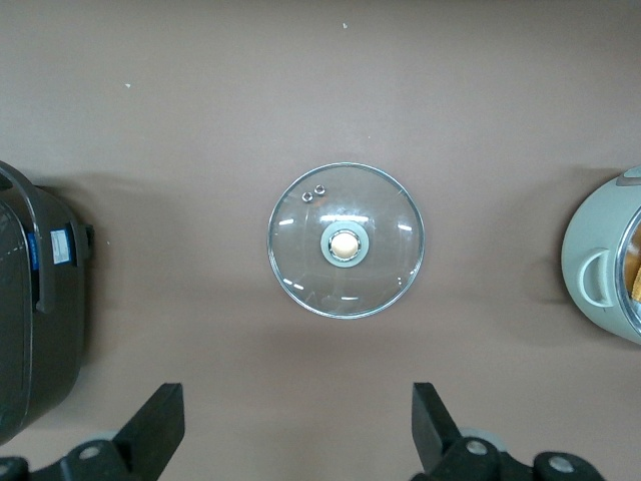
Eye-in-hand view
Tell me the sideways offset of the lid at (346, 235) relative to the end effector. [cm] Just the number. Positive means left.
-4.2
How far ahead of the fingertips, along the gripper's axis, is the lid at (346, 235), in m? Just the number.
0.411
